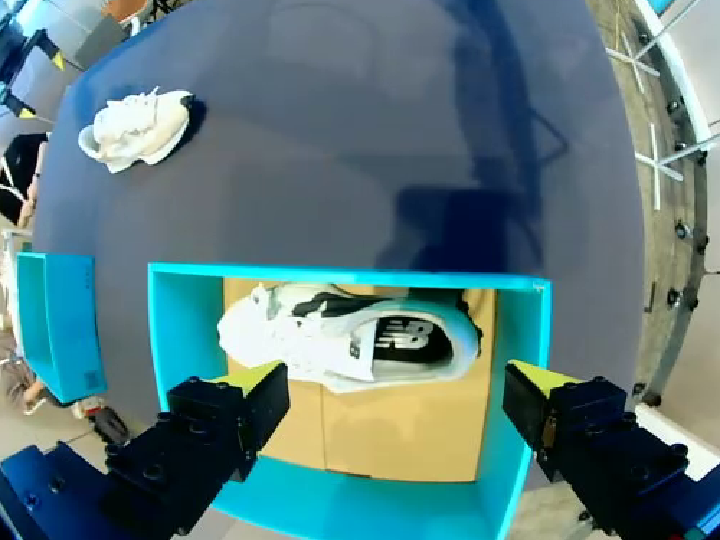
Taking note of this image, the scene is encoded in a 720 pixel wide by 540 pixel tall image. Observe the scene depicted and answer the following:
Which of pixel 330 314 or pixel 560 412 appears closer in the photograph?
pixel 560 412

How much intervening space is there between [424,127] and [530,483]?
52.7 centimetres

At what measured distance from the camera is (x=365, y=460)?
359mm

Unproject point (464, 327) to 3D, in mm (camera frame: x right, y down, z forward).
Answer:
(85, 49, 240)

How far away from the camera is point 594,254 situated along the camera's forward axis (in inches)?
12.01

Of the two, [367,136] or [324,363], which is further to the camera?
[367,136]

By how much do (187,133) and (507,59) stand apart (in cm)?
52.2

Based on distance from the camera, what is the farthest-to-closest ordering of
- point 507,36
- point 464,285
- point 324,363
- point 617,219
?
point 507,36 > point 617,219 > point 324,363 > point 464,285

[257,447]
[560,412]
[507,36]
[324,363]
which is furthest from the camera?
[507,36]

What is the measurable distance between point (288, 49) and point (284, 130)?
0.157m

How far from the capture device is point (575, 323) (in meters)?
0.311

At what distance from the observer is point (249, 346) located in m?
0.307

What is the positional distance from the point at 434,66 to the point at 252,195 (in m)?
0.308

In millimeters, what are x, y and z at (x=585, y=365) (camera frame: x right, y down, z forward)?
(290, 133, 306)

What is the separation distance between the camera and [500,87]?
326mm

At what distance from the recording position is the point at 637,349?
0.945 feet

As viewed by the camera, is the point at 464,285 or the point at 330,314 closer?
the point at 464,285

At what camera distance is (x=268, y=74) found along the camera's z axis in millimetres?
392

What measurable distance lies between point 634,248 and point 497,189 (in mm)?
224

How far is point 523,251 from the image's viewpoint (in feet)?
1.067

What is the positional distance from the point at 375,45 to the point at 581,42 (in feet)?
1.145

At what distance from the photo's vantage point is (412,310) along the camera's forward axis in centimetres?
25.1

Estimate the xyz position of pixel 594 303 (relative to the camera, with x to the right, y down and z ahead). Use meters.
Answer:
(0.297, 0.049, 0.305)
